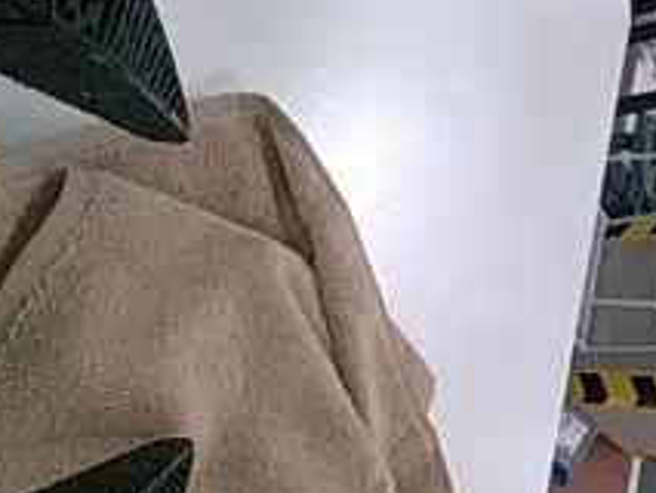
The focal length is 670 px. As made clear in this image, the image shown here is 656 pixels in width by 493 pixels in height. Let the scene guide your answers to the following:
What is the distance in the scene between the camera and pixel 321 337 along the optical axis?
0.311 meters

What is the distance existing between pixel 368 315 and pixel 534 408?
24.5cm

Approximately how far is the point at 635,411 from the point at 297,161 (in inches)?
88.37

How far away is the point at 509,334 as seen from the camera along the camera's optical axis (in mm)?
481

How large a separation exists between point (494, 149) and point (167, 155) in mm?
269

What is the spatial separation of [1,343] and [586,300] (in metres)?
2.307

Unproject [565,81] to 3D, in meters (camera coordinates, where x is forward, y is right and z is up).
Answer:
(0.572, 0.209, 0.146)

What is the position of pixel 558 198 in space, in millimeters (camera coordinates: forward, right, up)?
(549, 196, 41)

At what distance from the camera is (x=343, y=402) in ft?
0.936

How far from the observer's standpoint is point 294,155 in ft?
1.034

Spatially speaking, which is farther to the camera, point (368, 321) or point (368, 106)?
point (368, 106)

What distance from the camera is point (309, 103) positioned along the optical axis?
0.351m

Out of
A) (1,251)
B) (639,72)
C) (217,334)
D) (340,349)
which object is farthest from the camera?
(639,72)

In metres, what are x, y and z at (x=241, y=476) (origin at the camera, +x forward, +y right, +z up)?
(0.258, -0.032, -0.087)

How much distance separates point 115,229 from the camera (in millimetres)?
257

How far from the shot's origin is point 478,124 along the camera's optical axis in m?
0.467

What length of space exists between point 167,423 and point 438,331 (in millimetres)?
211

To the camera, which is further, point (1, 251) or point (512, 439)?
point (512, 439)

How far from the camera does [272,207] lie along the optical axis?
31.2cm

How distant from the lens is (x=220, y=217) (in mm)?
293

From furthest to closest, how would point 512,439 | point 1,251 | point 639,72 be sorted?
point 639,72 → point 512,439 → point 1,251

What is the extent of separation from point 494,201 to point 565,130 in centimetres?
14.4

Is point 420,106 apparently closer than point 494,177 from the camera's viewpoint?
Yes
